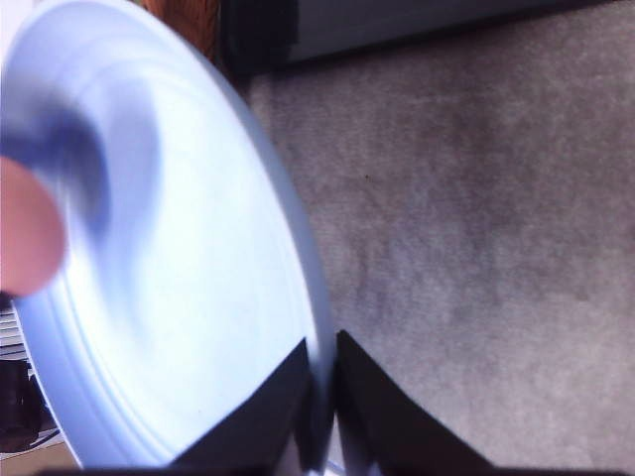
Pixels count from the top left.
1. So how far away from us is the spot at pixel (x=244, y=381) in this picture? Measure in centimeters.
14.6 cm
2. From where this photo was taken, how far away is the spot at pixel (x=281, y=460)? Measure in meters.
0.066 m
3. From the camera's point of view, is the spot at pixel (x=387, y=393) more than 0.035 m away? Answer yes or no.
Yes
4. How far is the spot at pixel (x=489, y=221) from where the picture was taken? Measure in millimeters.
181 mm
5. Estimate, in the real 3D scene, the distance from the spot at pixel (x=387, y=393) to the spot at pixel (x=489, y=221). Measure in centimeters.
11.5 cm
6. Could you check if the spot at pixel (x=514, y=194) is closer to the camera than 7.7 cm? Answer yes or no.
No
